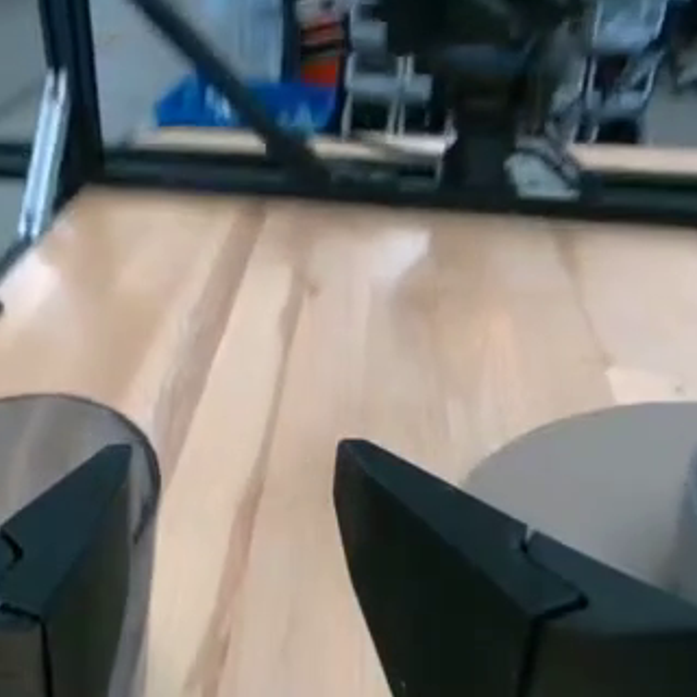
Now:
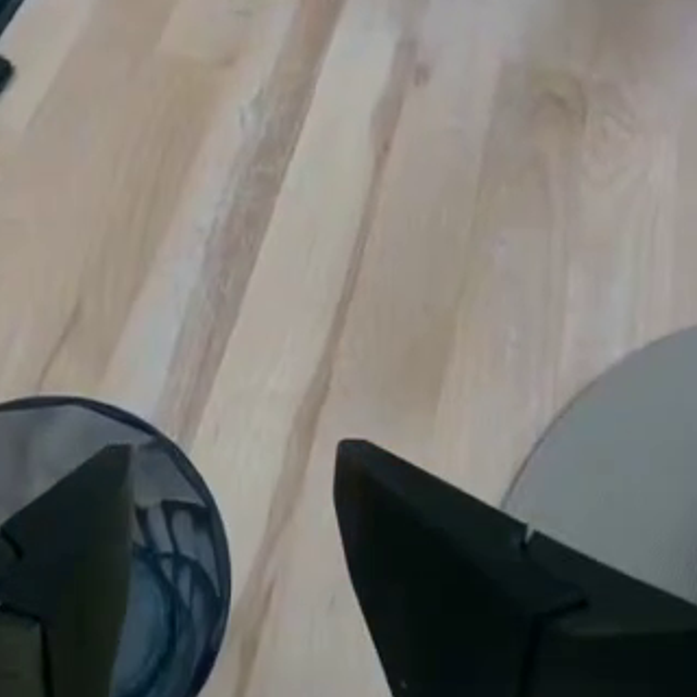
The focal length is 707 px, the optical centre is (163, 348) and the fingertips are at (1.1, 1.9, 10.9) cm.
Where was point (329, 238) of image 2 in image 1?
[254, 391]
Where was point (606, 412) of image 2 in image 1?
[494, 486]
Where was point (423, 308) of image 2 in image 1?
[334, 431]
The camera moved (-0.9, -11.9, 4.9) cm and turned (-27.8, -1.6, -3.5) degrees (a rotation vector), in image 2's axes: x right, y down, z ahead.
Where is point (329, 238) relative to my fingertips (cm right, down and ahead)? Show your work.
Match in image 1: (254, 391)
Lens distortion: small
Corrected for the turn = (254, 391) rotated by (27.8, 1.6, 3.5) degrees = (292, 35)
Shift in y = 35 - 238 = -203 px
Pixels from centre = 35 - 348 = -313 px
Depth = (focal length × move down - pixels from centre × move ahead) / shift = (707 × (-11.9) - (-313) × 4.9) / (-203) = (-8413.3 - (-1533.7)) / (-203) = -6879.6 / (-203) = 33.9 cm
Right of the camera = (x - centre x) × depth / focal length = (329 - 163) × 33.9 / 707 = 8.0 cm
Down from the camera = (y - centre y) × depth / focal length = (238 - 348) × 33.9 / 707 = -5.3 cm
Offset = (right, down, depth) - fingertips = (8.0, -5.3, 33.9) - (1.1, 1.9, 10.9) = (6.9, -7.2, 23.0) cm
Would closing now pinch that exact spot? no
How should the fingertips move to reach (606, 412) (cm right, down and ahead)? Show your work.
Match in image 1: (494, 486)
Lens distortion: small
Corrected for the turn = (494, 486) rotated by (27.8, 1.6, 3.5) degrees = (526, 157)
Shift in y = 157 - 412 = -255 px
Pixels from centre = 157 - 348 = -191 px
Depth = (focal length × move down - pixels from centre × move ahead) / shift = (707 × (-11.9) - (-191) × 4.9) / (-255) = (-8413.3 - (-935.9)) / (-255) = -7477.4 / (-255) = 29.3 cm
Right of the camera ≈ 18.6 cm
Down from the camera ≈ 2.7 cm
Offset = (right, down, depth) - fingertips = (18.6, 2.7, 29.3) - (1.1, 1.9, 10.9) = (17.5, 0.8, 18.4) cm
Would closing now pinch that exact spot? no
